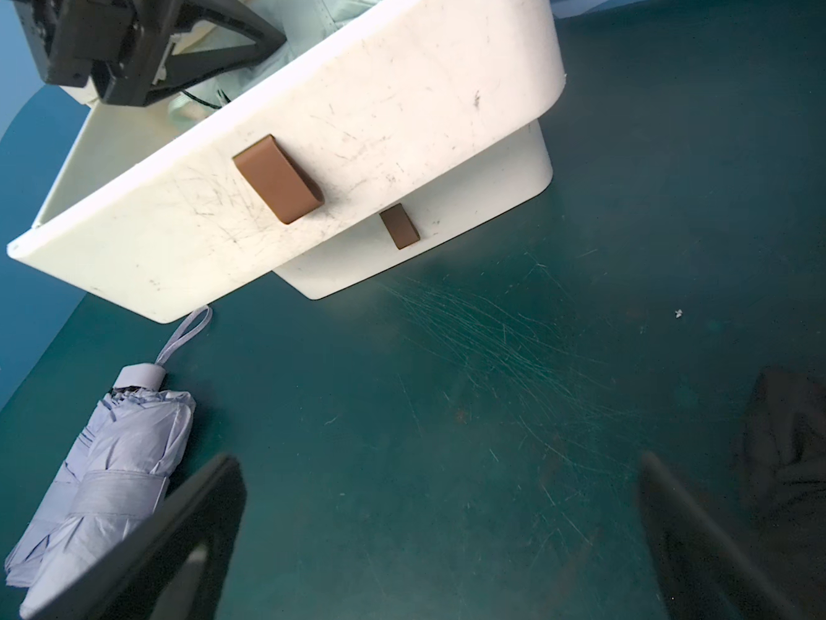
what sideways move puts the gripper in line with the drawer at column 153, row 227 in inches? Digits only. Use signs: + is right. -5
